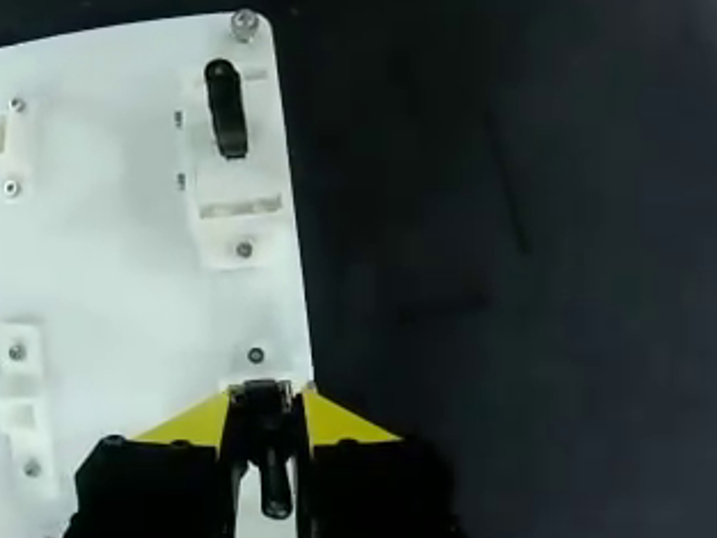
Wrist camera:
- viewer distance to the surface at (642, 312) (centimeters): 18
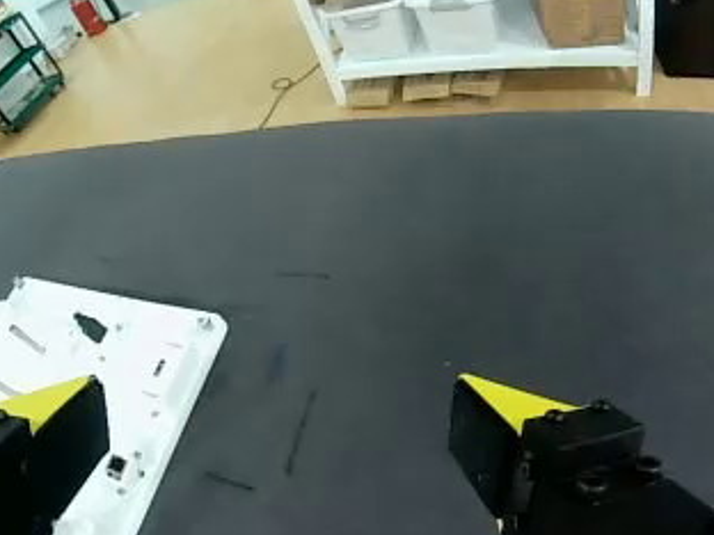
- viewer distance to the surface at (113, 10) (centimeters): 310
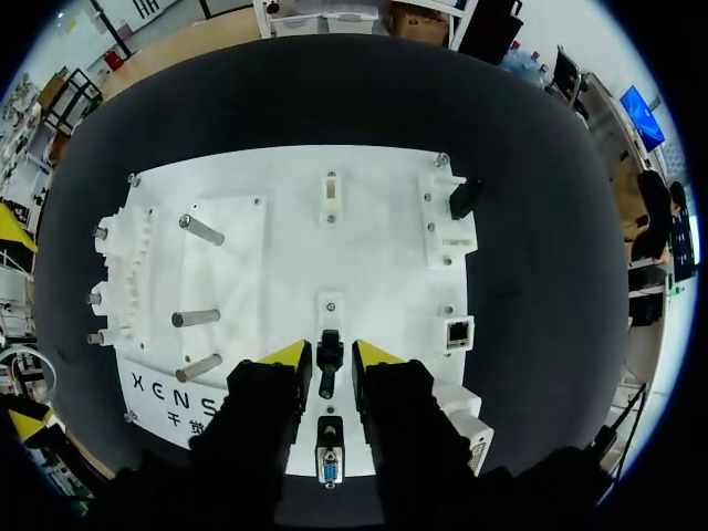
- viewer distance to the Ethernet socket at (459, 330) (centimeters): 13
